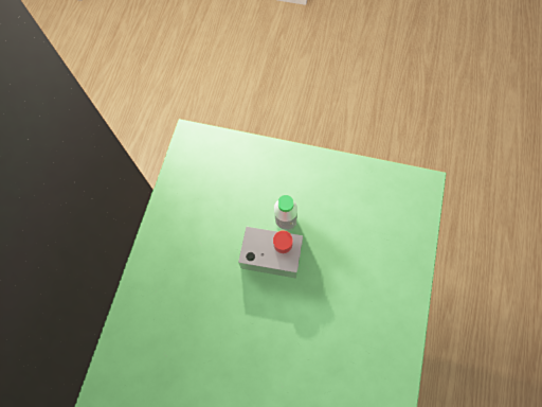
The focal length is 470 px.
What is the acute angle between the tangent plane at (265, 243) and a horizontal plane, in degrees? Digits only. 0
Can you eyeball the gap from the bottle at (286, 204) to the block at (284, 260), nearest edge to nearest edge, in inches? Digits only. 0.7
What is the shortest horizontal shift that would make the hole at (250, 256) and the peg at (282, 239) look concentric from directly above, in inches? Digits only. 2.6
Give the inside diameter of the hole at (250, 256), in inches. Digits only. 0.7
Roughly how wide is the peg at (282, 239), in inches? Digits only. 1.4
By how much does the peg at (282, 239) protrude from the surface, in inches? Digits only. 1.1
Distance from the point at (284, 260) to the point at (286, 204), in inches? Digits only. 4.3
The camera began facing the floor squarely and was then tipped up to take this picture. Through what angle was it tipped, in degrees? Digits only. 21
